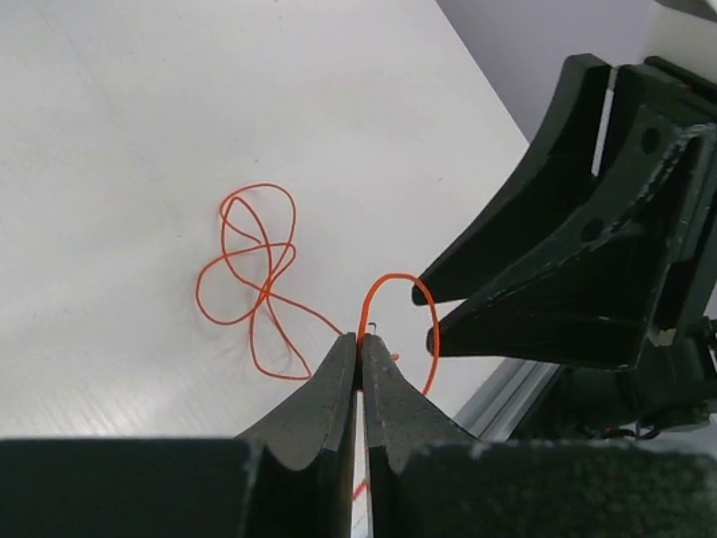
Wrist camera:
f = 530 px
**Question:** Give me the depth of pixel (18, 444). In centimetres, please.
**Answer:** Somewhere near 3.5 centimetres.

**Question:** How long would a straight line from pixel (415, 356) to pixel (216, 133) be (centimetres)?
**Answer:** 23.8 centimetres

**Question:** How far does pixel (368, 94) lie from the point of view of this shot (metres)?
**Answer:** The camera is 0.545 metres from pixel (368, 94).

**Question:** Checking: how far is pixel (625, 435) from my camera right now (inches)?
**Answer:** It's about 18.6 inches away.

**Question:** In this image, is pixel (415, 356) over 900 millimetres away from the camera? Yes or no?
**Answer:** no

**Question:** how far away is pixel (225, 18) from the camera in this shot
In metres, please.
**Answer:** Its depth is about 0.469 metres.

